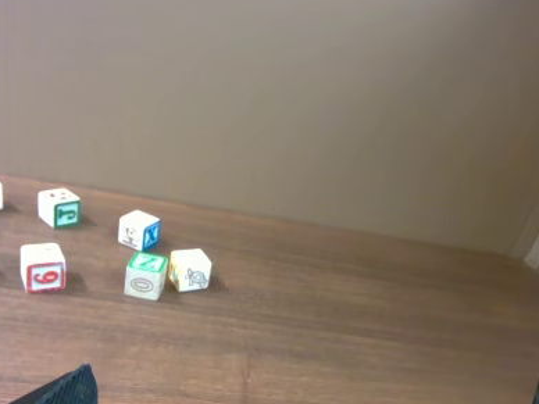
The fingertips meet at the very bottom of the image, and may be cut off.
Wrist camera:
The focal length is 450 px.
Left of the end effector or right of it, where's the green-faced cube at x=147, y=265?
left

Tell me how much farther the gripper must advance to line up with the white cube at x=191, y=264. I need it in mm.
303

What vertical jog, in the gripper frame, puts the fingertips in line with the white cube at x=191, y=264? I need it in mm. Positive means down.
136

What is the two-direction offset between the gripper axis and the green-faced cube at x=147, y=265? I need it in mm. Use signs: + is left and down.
152, 125

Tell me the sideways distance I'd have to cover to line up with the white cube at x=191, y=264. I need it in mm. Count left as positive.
120

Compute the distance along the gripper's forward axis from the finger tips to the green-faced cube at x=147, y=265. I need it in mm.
281

